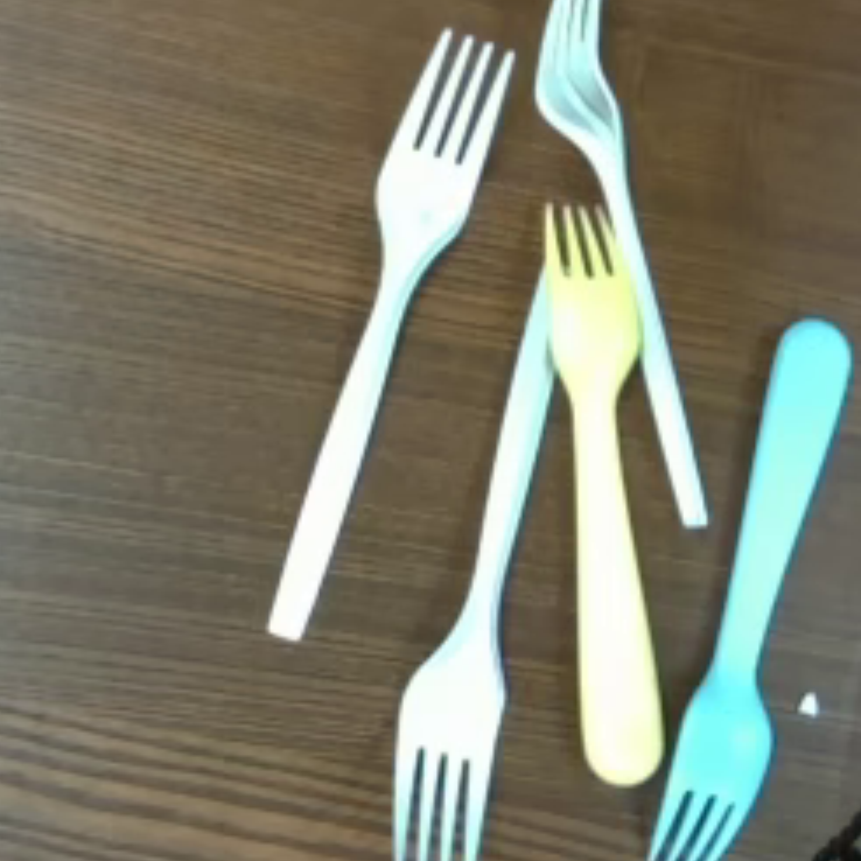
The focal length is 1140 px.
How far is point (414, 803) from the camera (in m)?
0.30
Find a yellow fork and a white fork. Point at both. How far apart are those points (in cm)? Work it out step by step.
Yellow fork: at (589, 281), depth ≈ 31.5 cm
White fork: at (432, 169), depth ≈ 31.7 cm
Offset in the image plane ≈ 5.4 cm
Depth offset = 31.7 − 31.5 = 0.2 cm
Total distance = √(offset in the image plane² + depth offset²) = √(5.4² + 0.2²) = 5.4 cm
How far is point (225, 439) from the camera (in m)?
0.30
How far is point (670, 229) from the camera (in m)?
0.32
